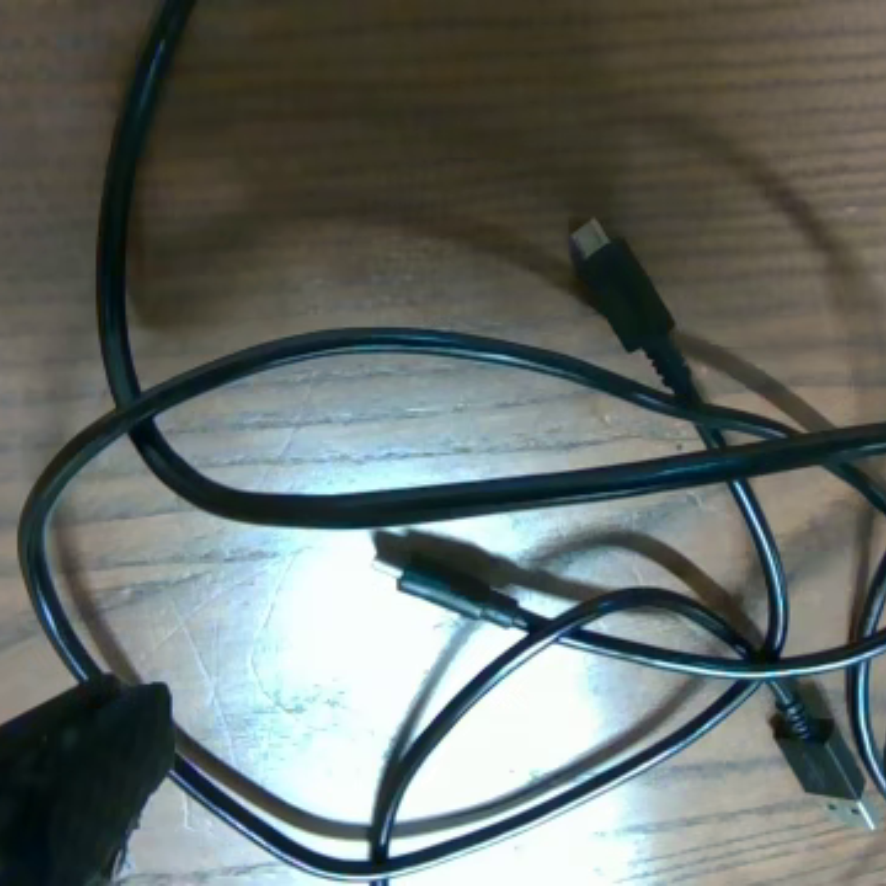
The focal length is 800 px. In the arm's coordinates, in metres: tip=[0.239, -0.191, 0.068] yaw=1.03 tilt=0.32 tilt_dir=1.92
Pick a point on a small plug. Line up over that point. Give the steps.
Small plug: at (444, 586)
Spot straight below the gripper: (455, 527)
Gap right in the picture ≈ -0.003 m
Gap up in the picture ≈ -0.012 m
Picture right, in the arm's axes = (cos(yaw), sin(yaw)) = (cos(1.03), sin(1.03)) = (0.515, 0.857)
Picture up, in the arm's axes = (-sin(yaw), cos(yaw)) = (-0.857, 0.515)
Move = gap right * picture right + gap up * picture up = -0.003 * (0.515, 0.857) + (-0.012) * (-0.857, 0.515) = (0.009, -0.009) m
New position = tip + move = (0.239, -0.191) + (0.009, -0.009) = (0.248, -0.200) m
Distance to move = sqrt(0.009^2 + (-0.009)^2) = 0.013 m
Lined up already (within 0.02 m)? 0.013 < 0.02, so yes
